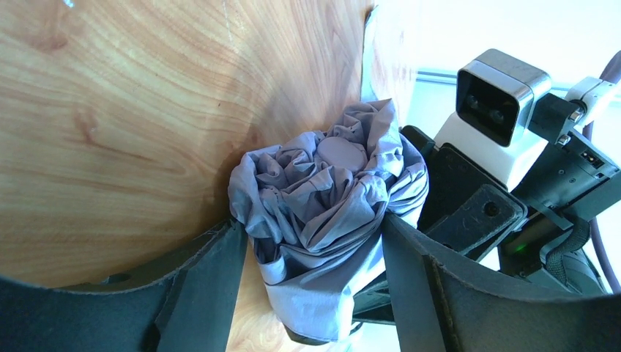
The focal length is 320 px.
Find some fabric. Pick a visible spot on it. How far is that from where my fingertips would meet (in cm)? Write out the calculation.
Where the fingertips would meet: pixel (313, 216), depth ~ 14.9 cm
Fabric: pixel (315, 187), depth ~ 12.3 cm
Ahead = object depth - fingertip depth = 12.3 - 14.9 = -2.6 cm
Right of the fingertips ~ 0.1 cm
Down from the fingertips ~ -1.4 cm
Total distance = sqrt(ahead**2 + right**2 + down**2) = sqrt((-2.6)**2 + 0.1**2 + (-1.4)**2) = 3.0 cm
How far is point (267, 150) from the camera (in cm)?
13.9
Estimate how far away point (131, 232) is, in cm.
9.4
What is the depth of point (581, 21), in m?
0.620
